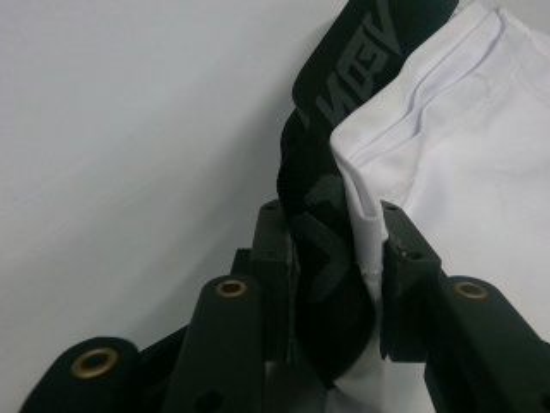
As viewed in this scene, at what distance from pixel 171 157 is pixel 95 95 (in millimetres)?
40

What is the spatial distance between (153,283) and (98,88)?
0.080 meters

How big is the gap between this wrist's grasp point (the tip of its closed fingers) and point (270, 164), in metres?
0.037

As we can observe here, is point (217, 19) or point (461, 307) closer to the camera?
point (461, 307)

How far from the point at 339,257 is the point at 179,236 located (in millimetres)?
56

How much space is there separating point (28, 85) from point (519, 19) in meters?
0.246

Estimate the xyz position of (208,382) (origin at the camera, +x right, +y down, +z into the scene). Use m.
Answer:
(-0.009, 0.024, 0.051)

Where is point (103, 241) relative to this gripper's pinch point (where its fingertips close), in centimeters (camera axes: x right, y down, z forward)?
(-6.8, 0.3, 0.3)

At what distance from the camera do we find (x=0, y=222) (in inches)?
4.60

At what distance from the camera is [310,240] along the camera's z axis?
86mm

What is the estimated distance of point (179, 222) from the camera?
12.1 centimetres

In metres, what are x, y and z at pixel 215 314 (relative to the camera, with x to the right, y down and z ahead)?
(-0.010, 0.018, 0.064)

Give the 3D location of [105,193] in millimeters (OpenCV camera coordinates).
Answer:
(-55, -4, 124)

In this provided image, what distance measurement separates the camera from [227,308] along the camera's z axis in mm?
66

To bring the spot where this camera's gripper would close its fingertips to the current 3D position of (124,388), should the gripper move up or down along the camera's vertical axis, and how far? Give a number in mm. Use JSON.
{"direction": "down", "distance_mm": 19}

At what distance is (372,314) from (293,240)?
0.98 inches

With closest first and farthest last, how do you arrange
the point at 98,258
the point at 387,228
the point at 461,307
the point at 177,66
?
the point at 461,307, the point at 387,228, the point at 98,258, the point at 177,66

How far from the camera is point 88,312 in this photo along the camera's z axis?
0.105 m

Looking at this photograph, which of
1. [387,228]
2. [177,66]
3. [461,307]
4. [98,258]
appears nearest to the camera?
[461,307]

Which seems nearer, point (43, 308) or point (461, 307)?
point (461, 307)

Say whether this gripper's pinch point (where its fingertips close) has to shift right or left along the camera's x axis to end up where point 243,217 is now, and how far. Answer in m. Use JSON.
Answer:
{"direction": "left", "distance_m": 0.026}

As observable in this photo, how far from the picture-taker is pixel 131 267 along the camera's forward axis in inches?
4.44

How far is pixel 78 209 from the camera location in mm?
121

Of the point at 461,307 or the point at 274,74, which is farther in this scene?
the point at 274,74

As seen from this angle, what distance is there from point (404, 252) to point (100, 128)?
4.41 inches

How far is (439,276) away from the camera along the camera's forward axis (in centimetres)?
7.4

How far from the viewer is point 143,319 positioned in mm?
106
